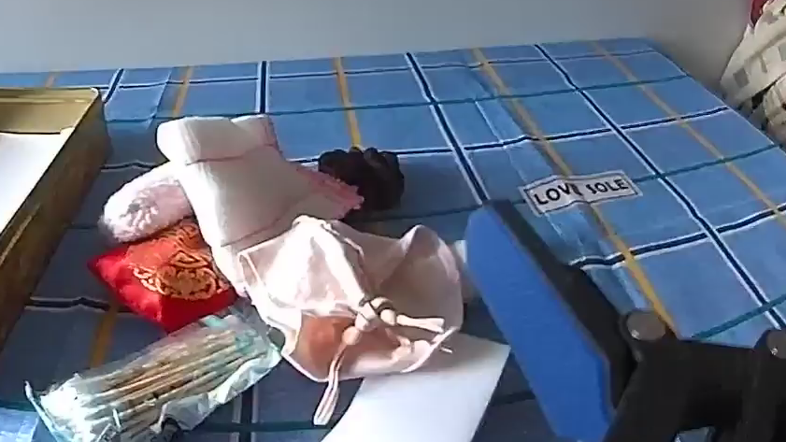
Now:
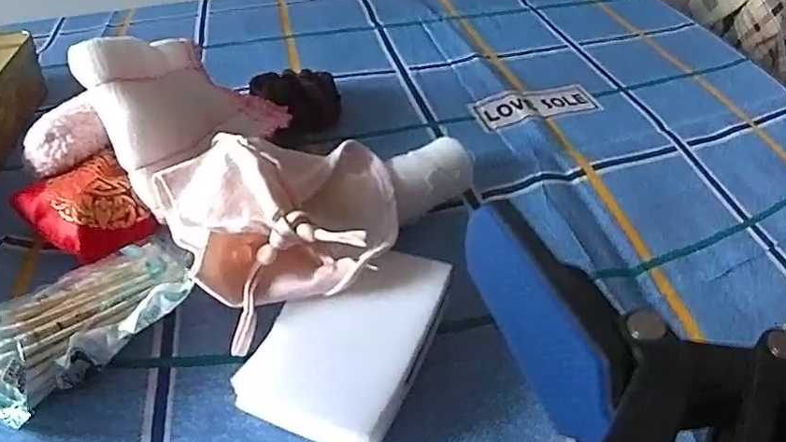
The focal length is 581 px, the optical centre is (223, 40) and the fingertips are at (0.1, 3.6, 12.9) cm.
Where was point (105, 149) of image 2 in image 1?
[185, 220]
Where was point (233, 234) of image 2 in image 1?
[322, 316]
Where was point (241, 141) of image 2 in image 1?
[324, 226]
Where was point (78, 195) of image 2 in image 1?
[162, 266]
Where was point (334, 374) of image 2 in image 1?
[404, 440]
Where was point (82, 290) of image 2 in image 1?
[173, 359]
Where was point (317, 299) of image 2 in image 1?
[393, 375]
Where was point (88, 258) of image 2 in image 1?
[170, 326]
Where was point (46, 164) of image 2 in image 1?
[127, 233]
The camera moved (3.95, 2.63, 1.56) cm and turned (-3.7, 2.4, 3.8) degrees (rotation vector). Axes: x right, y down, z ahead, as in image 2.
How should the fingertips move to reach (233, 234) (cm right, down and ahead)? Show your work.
In image 1: (322, 316)
Lens distortion: too large to triangulate
Depth ≈ 25.7 cm
Right of the camera ≈ 0.4 cm
Down from the camera ≈ 8.9 cm
Offset = (right, down, depth) - fingertips = (0.4, 8.9, 25.7) - (0.1, 3.6, 12.9) = (0.3, 5.3, 12.8) cm
Is that point where the fingertips would close? no
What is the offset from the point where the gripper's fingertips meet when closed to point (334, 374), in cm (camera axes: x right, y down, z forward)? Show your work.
In image 1: (404, 440)
Lens distortion: too large to triangulate
Depth ≈ 20.4 cm
Right of the camera ≈ 4.5 cm
Down from the camera ≈ 13.5 cm
Offset = (right, down, depth) - fingertips = (4.5, 13.5, 20.4) - (0.1, 3.6, 12.9) = (4.4, 9.9, 7.5) cm
Is that point where the fingertips would close? no
